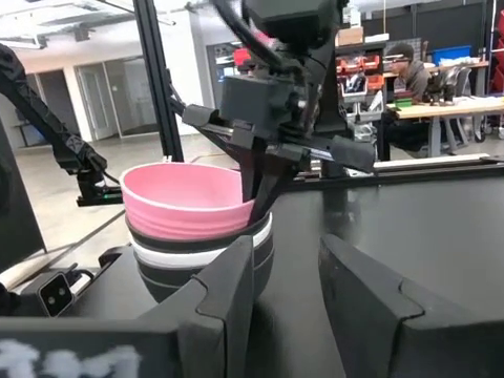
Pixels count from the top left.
Operator: Teleop check — nudging the hand 9 centimetres forward, would it still be short of the pink bowl located at (180, 219)?
Robot: Yep
Operator: Right or left: which way to slide the gripper toward the pink bowl located at (180, 219)? Tell me briefly.
Robot: Confirmed: left.
